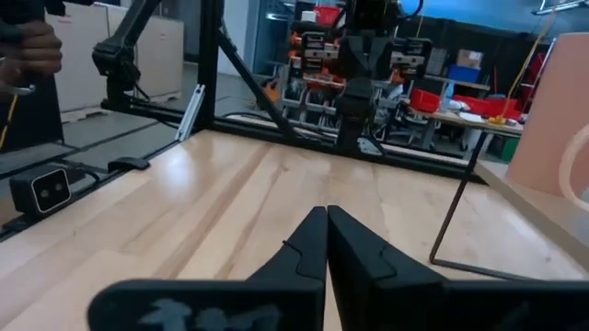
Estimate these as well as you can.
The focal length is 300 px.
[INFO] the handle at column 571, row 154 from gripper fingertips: 17.1 centimetres
